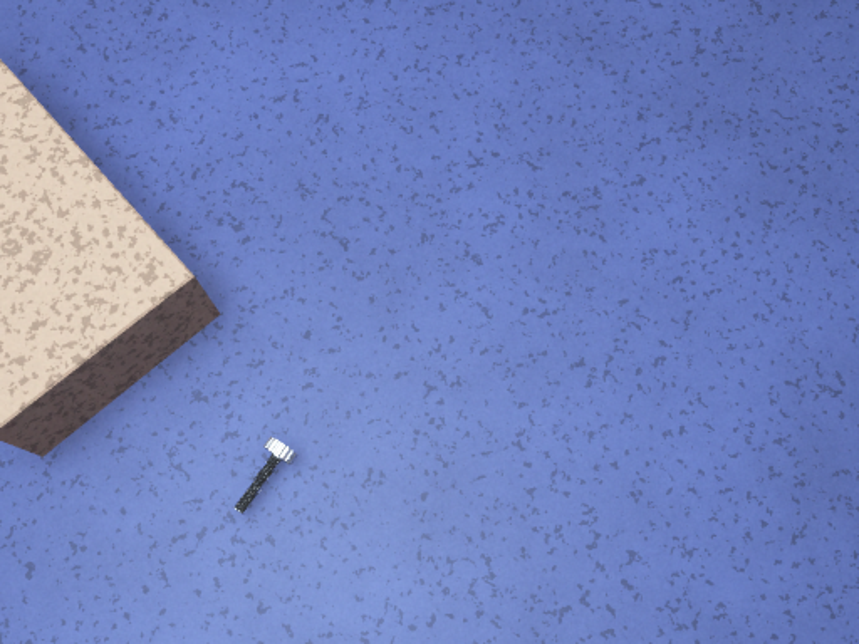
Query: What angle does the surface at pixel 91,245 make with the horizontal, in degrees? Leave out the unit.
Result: 0
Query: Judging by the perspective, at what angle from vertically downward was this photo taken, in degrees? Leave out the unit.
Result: 19
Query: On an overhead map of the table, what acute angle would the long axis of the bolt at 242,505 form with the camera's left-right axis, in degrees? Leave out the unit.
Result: 57
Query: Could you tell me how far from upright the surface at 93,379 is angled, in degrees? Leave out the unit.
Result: 0
